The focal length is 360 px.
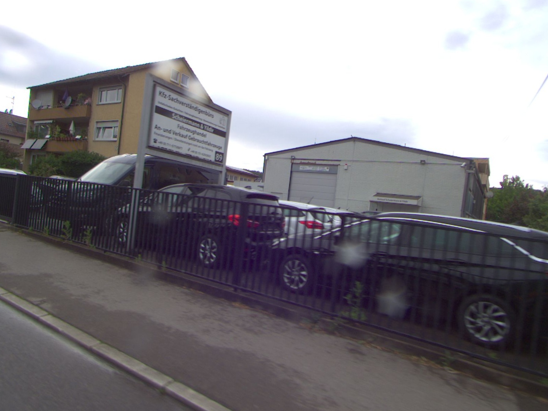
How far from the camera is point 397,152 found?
80.3 ft

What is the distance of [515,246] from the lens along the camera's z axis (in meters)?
4.28

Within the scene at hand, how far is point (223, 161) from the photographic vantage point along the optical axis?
948 centimetres

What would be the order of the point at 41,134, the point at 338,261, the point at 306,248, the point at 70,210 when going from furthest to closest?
the point at 41,134 → the point at 70,210 → the point at 306,248 → the point at 338,261

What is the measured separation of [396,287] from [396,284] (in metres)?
0.08

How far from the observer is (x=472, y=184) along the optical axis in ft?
81.6

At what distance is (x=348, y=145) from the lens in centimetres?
2638

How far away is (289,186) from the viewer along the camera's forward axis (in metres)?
28.8

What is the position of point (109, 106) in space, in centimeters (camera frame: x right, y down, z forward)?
(-1265, -732, 2752)

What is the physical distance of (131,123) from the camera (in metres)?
26.8

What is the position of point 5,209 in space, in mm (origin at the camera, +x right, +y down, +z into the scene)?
(-7422, 101, 9855)

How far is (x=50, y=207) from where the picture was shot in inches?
313

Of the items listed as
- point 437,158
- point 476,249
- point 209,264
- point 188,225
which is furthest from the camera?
point 437,158

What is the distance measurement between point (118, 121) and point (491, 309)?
27666mm

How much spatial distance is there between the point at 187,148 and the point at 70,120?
92.5 feet

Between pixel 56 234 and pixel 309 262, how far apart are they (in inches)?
263

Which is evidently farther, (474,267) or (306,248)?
(306,248)

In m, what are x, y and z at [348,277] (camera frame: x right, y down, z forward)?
(0.91, 0.85, 4.39)

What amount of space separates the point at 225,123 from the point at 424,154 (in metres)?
17.9

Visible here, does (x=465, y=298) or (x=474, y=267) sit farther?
(x=465, y=298)

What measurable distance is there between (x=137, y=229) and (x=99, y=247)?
107 centimetres

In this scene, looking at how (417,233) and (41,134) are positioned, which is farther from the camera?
(41,134)

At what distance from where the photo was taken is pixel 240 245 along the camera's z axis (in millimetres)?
5206
